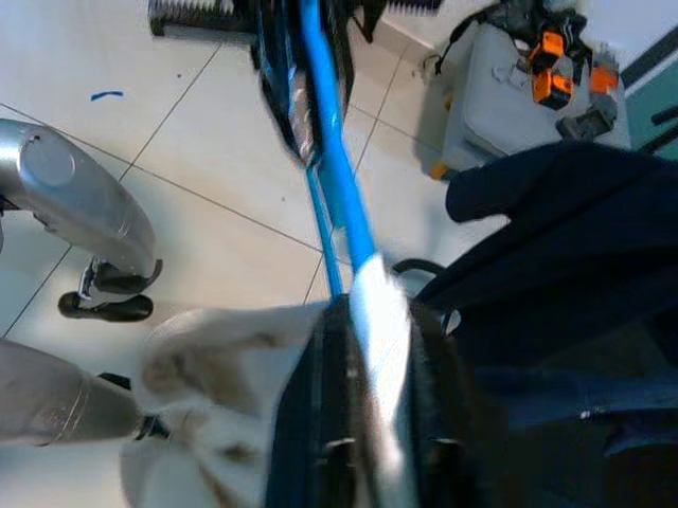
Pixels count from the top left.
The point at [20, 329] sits 86 cm from the camera.
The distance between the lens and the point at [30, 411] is 40 cm.
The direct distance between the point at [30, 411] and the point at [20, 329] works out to 57 cm.
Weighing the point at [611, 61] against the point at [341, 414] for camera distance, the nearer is the point at [341, 414].
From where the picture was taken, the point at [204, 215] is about 109 cm away.
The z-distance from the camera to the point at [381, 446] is 7 cm.
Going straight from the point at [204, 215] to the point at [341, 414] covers 108 cm.
